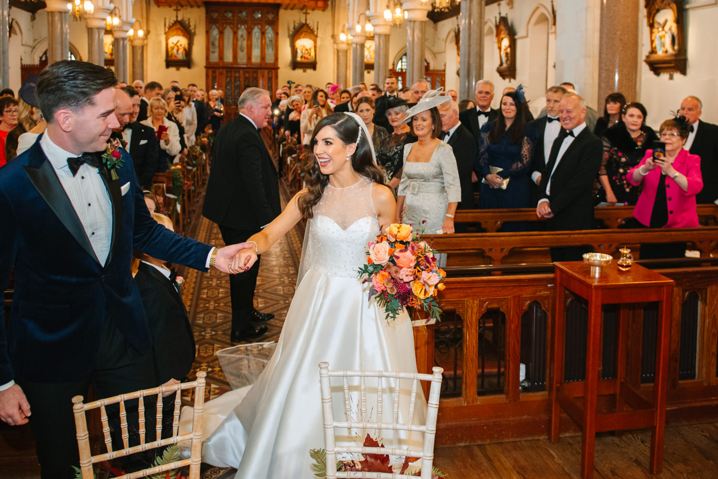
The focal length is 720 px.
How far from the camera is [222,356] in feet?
14.9

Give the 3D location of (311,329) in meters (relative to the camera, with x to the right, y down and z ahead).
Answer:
(-0.21, 0.39, 3.10)

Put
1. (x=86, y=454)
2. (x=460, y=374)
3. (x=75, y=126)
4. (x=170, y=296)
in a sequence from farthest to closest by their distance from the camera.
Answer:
(x=460, y=374), (x=170, y=296), (x=75, y=126), (x=86, y=454)

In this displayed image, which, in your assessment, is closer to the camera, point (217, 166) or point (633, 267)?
point (633, 267)

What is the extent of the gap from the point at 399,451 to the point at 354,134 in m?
1.53

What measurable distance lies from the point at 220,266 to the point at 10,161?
0.88 metres

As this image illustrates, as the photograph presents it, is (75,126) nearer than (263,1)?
Yes

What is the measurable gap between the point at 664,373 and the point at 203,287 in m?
4.42

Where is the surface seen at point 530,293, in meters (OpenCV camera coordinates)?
(0.91, 0.29, 3.86)

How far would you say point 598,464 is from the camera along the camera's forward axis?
360 cm

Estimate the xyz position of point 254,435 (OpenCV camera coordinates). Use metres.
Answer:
(-0.44, 0.83, 3.06)

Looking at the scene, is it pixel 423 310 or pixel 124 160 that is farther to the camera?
pixel 423 310

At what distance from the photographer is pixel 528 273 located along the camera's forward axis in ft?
13.8

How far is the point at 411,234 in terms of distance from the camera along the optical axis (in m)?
2.87

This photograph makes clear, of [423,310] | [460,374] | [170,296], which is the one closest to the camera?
[170,296]

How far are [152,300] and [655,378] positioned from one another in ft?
7.61

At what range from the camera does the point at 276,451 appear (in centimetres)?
292

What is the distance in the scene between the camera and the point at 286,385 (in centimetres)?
305

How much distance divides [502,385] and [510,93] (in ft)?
9.36

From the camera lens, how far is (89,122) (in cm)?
223

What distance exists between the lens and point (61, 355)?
2.30 meters

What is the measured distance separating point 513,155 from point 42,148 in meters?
4.51

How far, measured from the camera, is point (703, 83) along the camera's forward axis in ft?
37.7
